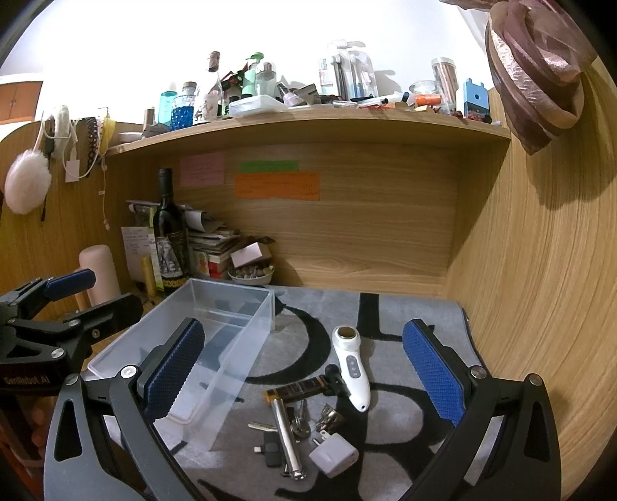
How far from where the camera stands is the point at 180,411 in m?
0.219

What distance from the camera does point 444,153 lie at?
1.380 feet

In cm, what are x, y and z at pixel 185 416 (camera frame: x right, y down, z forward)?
(-14.1, 19.3, 21.2)

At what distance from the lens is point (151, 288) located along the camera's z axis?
1.623 ft

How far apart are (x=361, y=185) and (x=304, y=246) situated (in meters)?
0.197

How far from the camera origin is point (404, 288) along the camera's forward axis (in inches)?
21.32

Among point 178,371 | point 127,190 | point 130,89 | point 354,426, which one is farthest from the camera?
point 130,89

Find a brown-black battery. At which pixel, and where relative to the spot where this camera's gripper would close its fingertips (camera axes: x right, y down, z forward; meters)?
(297, 390), offset (-0.007, 0.130, 0.133)

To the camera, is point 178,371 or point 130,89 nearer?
point 178,371

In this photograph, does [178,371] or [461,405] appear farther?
[178,371]

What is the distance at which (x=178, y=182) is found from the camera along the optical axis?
1.940ft

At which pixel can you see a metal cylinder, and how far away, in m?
(287,437), 0.192 m

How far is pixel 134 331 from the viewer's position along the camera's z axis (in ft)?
0.837

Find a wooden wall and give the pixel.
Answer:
[540, 289]

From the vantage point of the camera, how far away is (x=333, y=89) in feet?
1.327

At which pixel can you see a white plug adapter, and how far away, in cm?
[334, 455], 15.5 cm

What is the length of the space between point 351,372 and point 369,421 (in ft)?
0.251

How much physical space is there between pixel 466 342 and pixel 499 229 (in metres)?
0.198

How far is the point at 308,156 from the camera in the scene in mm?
500

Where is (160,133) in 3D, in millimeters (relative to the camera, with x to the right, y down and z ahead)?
(-288, -249, 373)

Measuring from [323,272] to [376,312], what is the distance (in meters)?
0.179
